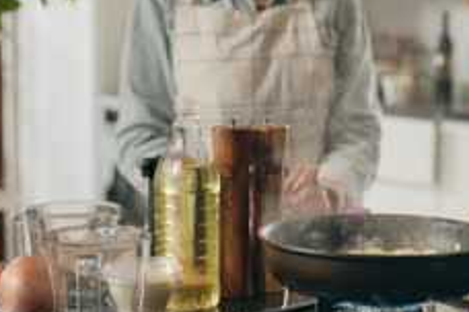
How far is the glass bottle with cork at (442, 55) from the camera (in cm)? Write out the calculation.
Opposite edges: (444, 10), (443, 110)
Physical span: about 36.8 cm
Span in pixels = sqrt((444 - 443)^2 + (110 - 10)^2) = 100 px
Focal length: about 1210 px
Depth = focal length * physical span / span in pixels = 1210 * 36.8 / 100 = 445.3 cm
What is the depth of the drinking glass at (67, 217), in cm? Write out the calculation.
Opposite edges: (13, 248), (120, 207)
Physical span: about 17.3 cm
Span in pixels = sqrt((120 - 13)^2 + (248 - 207)^2) = 115 px
Depth = focal length * physical span / span in pixels = 1210 * 17.3 / 115 = 182.0 cm
